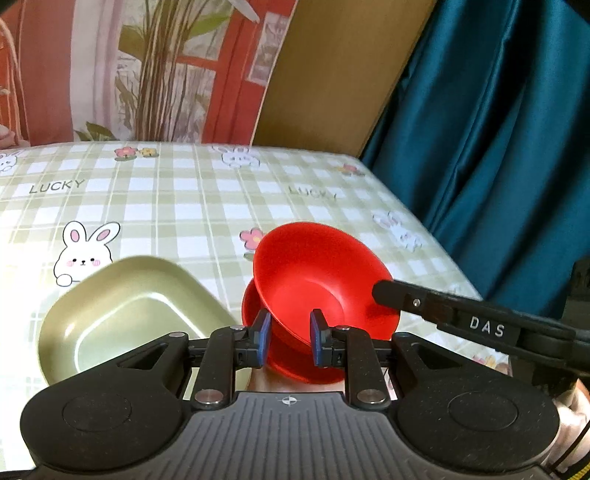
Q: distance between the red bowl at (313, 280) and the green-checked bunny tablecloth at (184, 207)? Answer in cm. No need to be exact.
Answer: About 20 centimeters
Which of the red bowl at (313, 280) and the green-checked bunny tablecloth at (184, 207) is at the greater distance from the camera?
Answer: The green-checked bunny tablecloth
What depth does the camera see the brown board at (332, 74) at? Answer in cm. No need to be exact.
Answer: About 52 centimeters
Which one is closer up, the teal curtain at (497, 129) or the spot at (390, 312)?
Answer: The spot at (390, 312)
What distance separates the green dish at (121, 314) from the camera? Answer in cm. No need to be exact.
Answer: About 19 centimeters
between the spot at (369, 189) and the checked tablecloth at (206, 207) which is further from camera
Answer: The spot at (369, 189)
